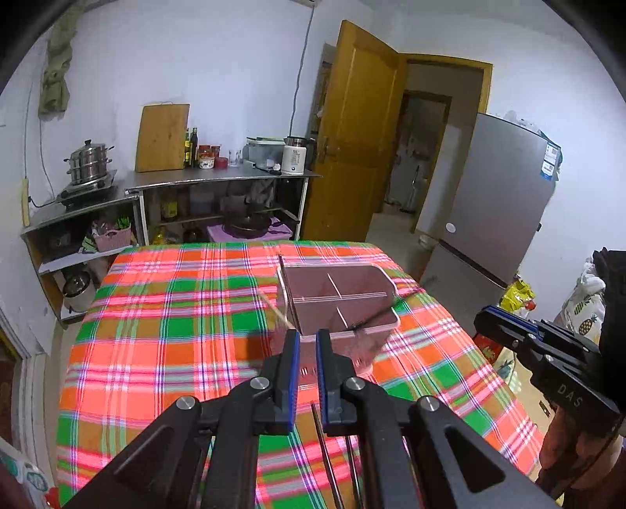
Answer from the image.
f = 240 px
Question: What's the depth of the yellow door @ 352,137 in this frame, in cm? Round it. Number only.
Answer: 159

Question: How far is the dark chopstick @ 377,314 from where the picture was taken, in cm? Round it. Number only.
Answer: 31

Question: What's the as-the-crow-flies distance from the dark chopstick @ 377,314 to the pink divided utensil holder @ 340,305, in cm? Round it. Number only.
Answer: 6

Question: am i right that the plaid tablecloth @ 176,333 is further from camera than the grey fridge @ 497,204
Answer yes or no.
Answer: no

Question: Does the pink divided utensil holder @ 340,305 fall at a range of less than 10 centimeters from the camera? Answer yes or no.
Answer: no

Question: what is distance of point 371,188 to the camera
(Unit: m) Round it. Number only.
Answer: 2.02

